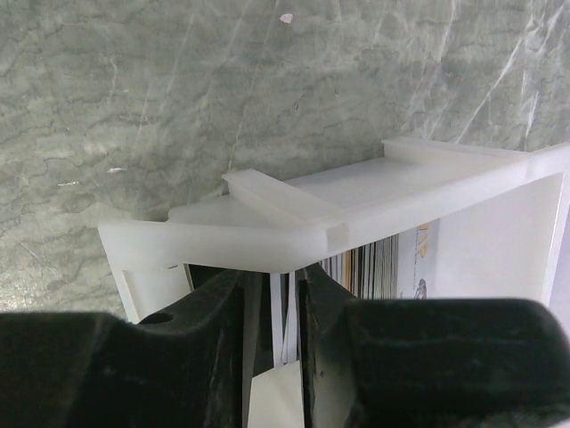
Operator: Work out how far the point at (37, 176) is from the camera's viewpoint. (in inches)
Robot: 4.8 in
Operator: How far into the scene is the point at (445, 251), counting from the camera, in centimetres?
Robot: 20.2 cm
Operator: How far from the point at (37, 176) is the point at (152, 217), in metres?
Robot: 0.042 m
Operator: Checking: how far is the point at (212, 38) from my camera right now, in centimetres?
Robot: 13.8 cm
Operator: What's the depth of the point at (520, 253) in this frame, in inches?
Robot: 6.6 in
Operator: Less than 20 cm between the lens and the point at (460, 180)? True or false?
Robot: true
